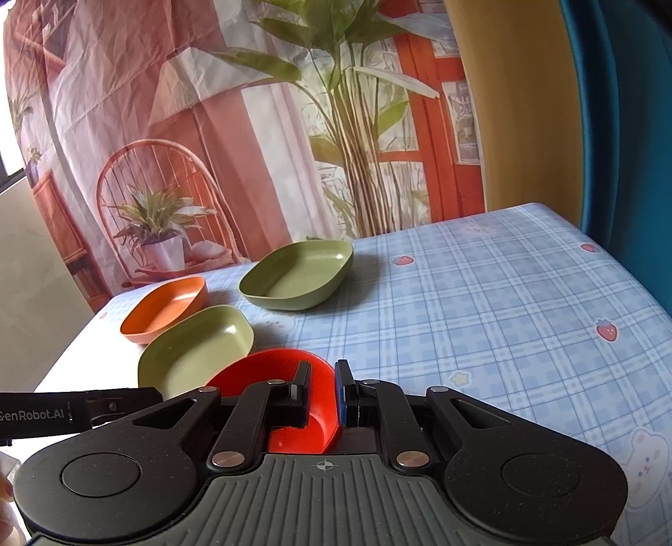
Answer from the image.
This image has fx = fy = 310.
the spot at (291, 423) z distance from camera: 9.9 cm
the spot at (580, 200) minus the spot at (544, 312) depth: 21.8 cm
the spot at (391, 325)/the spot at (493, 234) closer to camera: The spot at (391, 325)
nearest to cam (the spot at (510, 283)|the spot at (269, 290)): The spot at (510, 283)
